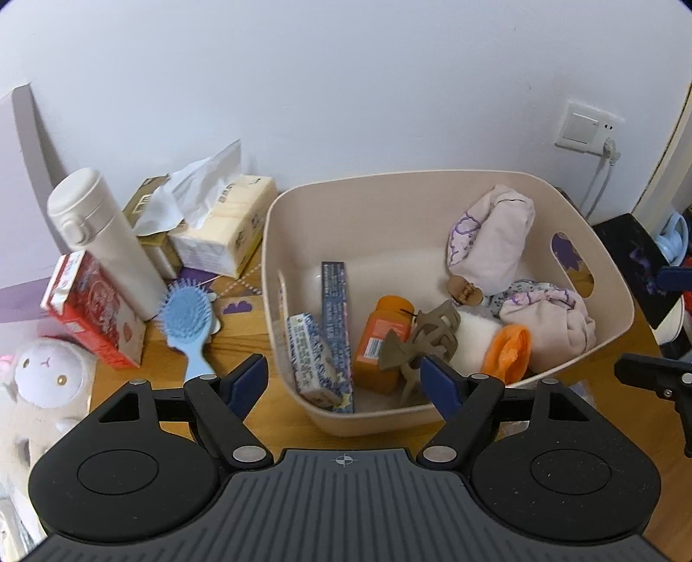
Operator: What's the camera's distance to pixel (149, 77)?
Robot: Roughly 28.3 centimetres.
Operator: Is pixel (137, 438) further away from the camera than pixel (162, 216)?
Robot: No.
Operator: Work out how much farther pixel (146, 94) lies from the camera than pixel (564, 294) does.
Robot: 5.9 centimetres.
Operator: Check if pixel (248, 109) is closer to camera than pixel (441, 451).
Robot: No.
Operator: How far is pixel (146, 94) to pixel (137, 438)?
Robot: They're about 41.9 centimetres apart.
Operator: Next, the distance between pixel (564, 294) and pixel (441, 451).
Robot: Just about 24.8 centimetres.
